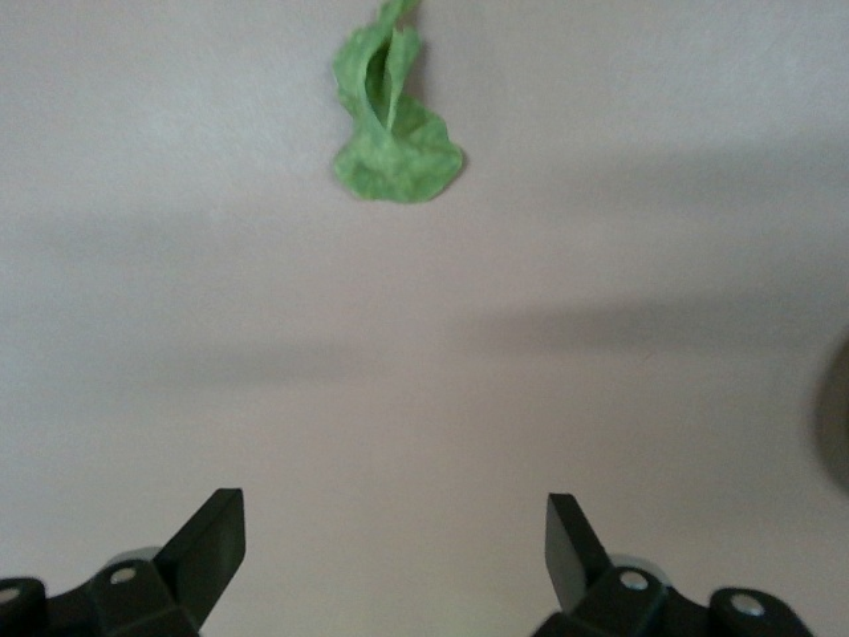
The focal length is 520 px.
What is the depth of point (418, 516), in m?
0.418
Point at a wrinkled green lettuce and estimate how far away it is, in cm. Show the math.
Pixel: (399, 155)
Opposite edges: (360, 28), (410, 202)
Size in pixels = sqrt((410 - 360)^2 + (202 - 28)^2) = 181 px
Physical size: about 10.2 cm
Distance from the camera = focal length * physical size / size in pixels = 520 * 10.2 / 181 = 29.3 cm
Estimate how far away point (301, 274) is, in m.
0.359
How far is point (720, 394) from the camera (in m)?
0.358
